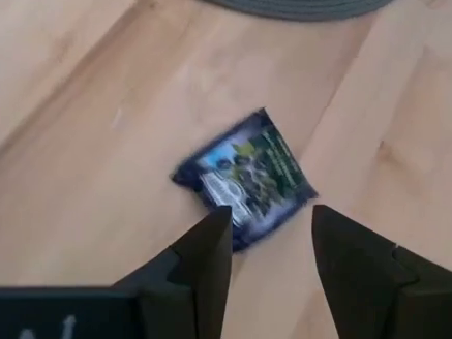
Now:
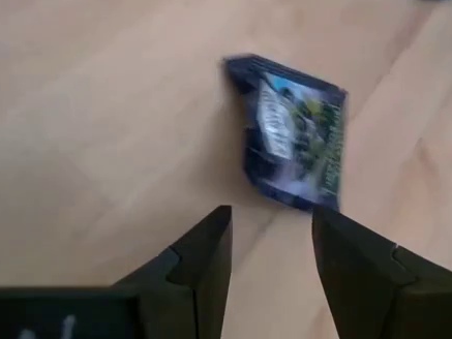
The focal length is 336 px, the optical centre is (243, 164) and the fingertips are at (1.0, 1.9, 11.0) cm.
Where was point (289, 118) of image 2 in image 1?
[233, 184]
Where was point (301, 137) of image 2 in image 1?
[250, 188]
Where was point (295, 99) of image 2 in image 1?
[230, 162]
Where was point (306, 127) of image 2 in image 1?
[250, 174]
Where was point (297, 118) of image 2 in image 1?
[239, 175]
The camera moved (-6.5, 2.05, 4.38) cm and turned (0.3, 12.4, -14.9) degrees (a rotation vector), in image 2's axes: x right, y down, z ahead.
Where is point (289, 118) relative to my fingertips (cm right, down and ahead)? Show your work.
In image 1: (233, 184)
Lens distortion: small
Without the rotation = (233, 184) rotated by (-0.3, -12.4, 14.9) degrees = (154, 173)
Parallax in x = 154 - 289 = -135 px
Pixels from centre = 154 - 243 = -89 px
Depth = (focal length * move right - pixels from centre * move ahead) / parallax = (336 * (-6.5) - (-89) * 4.38) / (-135) = (-2184 - (-389.82)) / (-135) = -1794.18 / (-135) = 13.3 cm
Right of the camera = (x - centre x) * depth / focal length = (289 - 243) * 13.3 / 336 = 1.8 cm
Down from the camera = (y - centre y) * depth / focal length = (118 - 164) * 13.3 / 336 = -1.8 cm
From the fingertips = (right, down, depth) - fingertips = (1.8, -1.8, 13.3) - (1.0, 1.9, 11.0) = (0.8, -3.7, 2.3) cm
Between the fingers? no
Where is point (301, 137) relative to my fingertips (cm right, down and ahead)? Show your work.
In image 1: (250, 188)
Lens distortion: small
Without the rotation = (250, 188) rotated by (-0.3, -12.4, 14.9) degrees = (170, 182)
Parallax in x = 170 - 301 = -131 px
Pixels from centre = 170 - 243 = -73 px
Depth = (focal length * move right - pixels from centre * move ahead) / parallax = (336 * (-6.5) - (-73) * 4.38) / (-131) = (-2184 - (-319.74)) / (-131) = -1864.26 / (-131) = 14.2 cm
Right of the camera = (x - centre x) * depth / focal length = (301 - 243) * 14.2 / 336 = 2.5 cm
Down from the camera = (y - centre y) * depth / focal length = (137 - 164) * 14.2 / 336 = -1.1 cm
From the fingertips = (right, down, depth) - fingertips = (2.5, -1.1, 14.2) - (1.0, 1.9, 11.0) = (1.5, -3.0, 3.2) cm
Between the fingers? no
